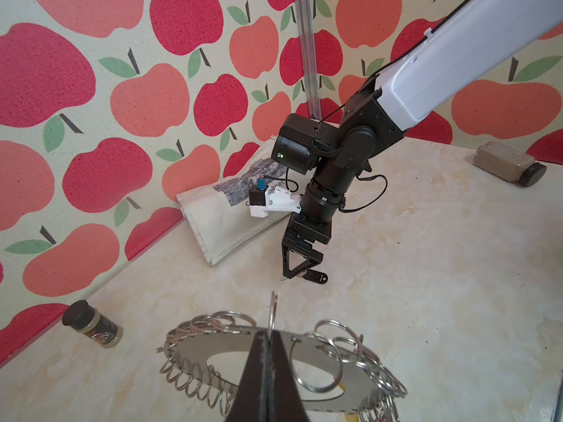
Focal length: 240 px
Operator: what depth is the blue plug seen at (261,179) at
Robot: The depth of the blue plug seen at (261,179) is 39.8 centimeters.
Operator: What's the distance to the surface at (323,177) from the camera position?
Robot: As far as I can tell, the surface at (323,177) is 34.9 centimeters from the camera.
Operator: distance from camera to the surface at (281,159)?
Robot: Looking through the camera, the surface at (281,159) is about 34.7 centimeters away.
